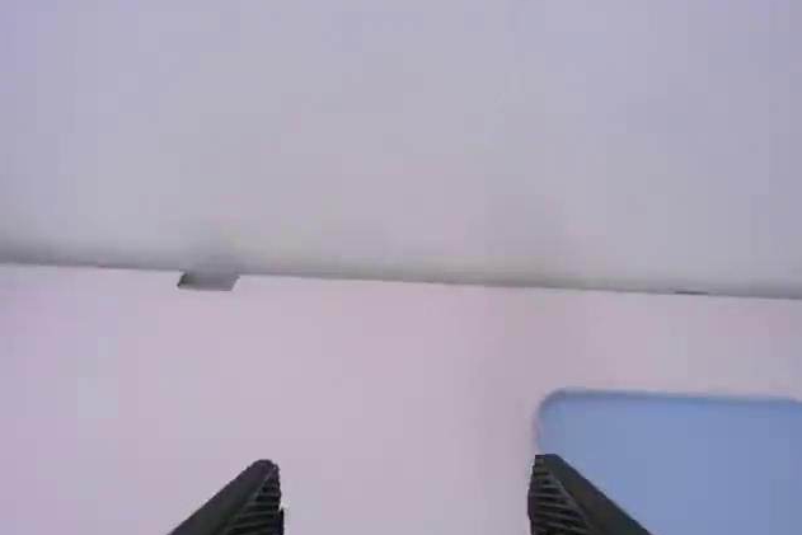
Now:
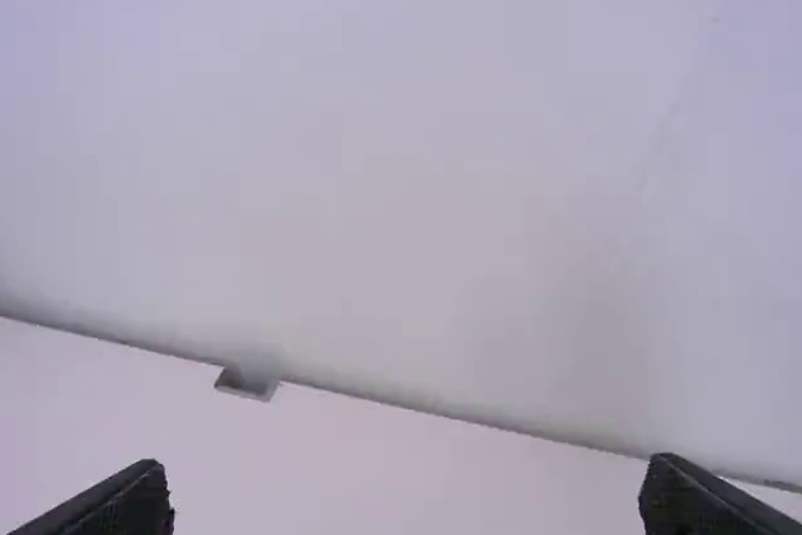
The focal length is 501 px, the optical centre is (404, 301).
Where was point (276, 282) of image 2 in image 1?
[221, 171]
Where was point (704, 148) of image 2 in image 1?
out of view
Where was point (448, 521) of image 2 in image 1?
[406, 351]
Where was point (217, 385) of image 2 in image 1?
[180, 284]
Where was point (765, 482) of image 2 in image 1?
[672, 292]
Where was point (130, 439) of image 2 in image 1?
[103, 332]
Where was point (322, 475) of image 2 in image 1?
[288, 334]
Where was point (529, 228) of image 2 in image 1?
[433, 69]
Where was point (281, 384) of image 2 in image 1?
[240, 277]
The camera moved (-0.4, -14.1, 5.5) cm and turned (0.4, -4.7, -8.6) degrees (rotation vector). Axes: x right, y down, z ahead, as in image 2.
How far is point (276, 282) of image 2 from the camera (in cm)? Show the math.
In image 1: (221, 171)
Lens distortion: small
Without the rotation = (221, 171) rotated by (-0.4, 4.7, 8.6) degrees = (287, 156)
Parallax in y = 156 - 282 = -126 px
Pixels from centre = 156 - 301 = -145 px
Depth = (focal length · move down - pixels from centre · move ahead) / parallax = (501 · (-14.1) - (-145) · 5.5) / (-126) = (-7064.1 - (-797.5)) / (-126) = -6266.6 / (-126) = 49.7 cm
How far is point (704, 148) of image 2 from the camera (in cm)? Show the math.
In image 1: out of view, so can't triangulate
Depth ≈ 32.9 cm
